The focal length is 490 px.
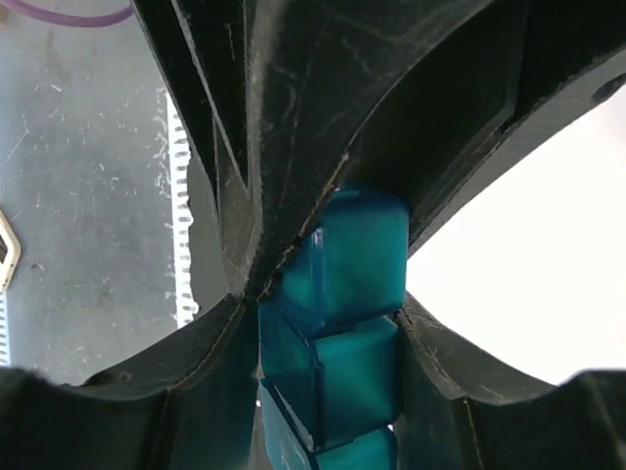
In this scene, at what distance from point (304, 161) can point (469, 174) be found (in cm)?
3.7

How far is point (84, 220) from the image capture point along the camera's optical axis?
1.684 ft

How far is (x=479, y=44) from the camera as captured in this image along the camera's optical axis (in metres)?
0.078

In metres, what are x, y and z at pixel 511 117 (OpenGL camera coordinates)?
(0.032, 0.019, -0.077)

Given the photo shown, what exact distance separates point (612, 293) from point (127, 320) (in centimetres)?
41.3

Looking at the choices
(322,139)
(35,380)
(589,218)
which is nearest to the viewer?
(35,380)

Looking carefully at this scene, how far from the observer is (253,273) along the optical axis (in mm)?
101

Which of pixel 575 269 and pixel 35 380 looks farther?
pixel 575 269

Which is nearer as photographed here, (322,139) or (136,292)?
(322,139)

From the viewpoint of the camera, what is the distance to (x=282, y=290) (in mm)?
107

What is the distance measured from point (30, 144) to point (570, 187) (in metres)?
0.575

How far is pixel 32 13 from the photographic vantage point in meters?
0.307

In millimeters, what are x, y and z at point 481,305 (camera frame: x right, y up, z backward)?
(97, -41, -274)

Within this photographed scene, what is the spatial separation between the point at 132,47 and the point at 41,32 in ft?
0.573

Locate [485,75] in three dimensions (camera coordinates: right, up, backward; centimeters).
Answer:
(2.8, 2.6, -7.8)

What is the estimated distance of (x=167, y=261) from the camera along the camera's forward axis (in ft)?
1.427

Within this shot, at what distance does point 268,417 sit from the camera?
131 millimetres

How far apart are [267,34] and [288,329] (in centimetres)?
7.4

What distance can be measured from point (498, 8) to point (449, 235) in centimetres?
22.0

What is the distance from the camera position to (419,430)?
7.7cm

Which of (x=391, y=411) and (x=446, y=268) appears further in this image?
(x=446, y=268)

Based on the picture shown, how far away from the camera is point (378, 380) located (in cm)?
10.6

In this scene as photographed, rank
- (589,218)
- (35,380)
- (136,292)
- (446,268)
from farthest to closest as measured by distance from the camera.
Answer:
(136,292) → (446,268) → (589,218) → (35,380)
